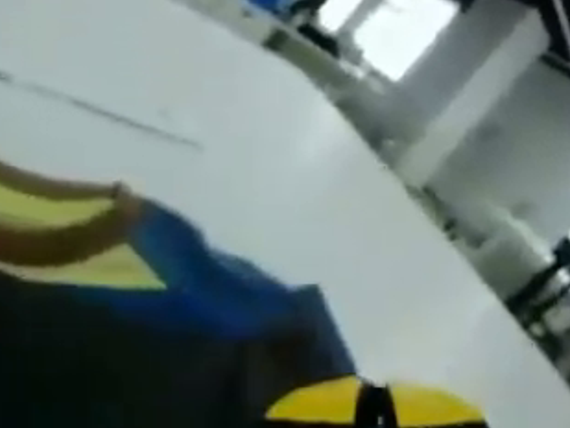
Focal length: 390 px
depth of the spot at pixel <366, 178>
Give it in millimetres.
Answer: 573 mm.
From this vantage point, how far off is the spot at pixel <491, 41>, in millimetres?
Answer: 3560 mm.
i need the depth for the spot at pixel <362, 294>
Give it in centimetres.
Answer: 29.6 cm.
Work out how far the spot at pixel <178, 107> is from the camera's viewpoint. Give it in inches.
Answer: 13.8 in.
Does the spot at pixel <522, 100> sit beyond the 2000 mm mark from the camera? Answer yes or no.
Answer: Yes.
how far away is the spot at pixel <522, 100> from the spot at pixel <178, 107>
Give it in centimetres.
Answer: 504.2 cm.
